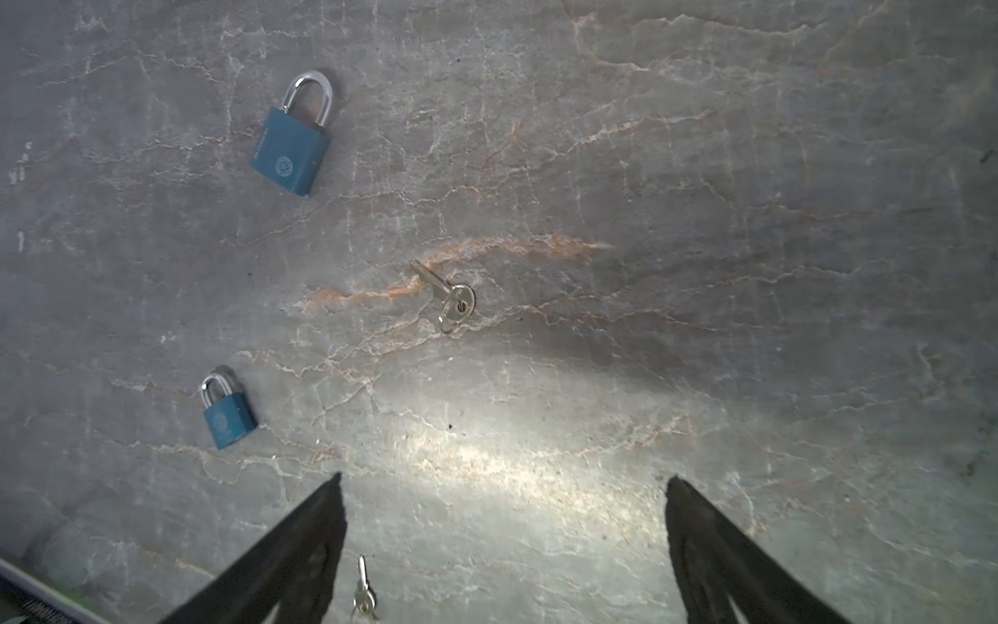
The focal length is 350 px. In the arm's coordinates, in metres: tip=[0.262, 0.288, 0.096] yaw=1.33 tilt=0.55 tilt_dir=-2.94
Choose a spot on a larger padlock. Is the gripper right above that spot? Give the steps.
Larger padlock: at (291, 146)
Spot straight below the gripper: (543, 411)
Gap right in the picture ~ -0.137 m
Gap up in the picture ~ 0.132 m
Picture right, in the arm's axes = (cos(yaw), sin(yaw)) = (cos(1.33), sin(1.33)) = (0.238, 0.971)
Picture up, in the arm's axes = (-sin(yaw), cos(yaw)) = (-0.971, 0.238)
Move = gap right * picture right + gap up * picture up = -0.137 * (0.238, 0.971) + 0.132 * (-0.971, 0.238) = (-0.161, -0.102) m
New position = tip + move = (0.262, 0.288) + (-0.161, -0.102) = (0.101, 0.186) m
Distance to move = sqrt((-0.161)**2 + (-0.102)**2) = 0.191 m
Lined up (within 0.02 m)? 0.191 >= 0.02, so no
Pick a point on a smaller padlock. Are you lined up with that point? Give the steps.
Smaller padlock: at (227, 414)
Spot straight below the gripper: (543, 411)
Gap right in the picture ~ -0.190 m
Gap up in the picture ~ -0.012 m
Picture right, in the arm's axes = (cos(yaw), sin(yaw)) = (cos(1.33), sin(1.33)) = (0.238, 0.971)
Picture up, in the arm's axes = (-sin(yaw), cos(yaw)) = (-0.971, 0.238)
Move = gap right * picture right + gap up * picture up = -0.190 * (0.238, 0.971) + (-0.012) * (-0.971, 0.238) = (-0.034, -0.187) m
New position = tip + move = (0.262, 0.288) + (-0.034, -0.187) = (0.228, 0.101) m
Distance to move = sqrt((-0.034)**2 + (-0.187)**2) = 0.190 m
Lined up (within 0.02 m)? 0.190 >= 0.02, so no
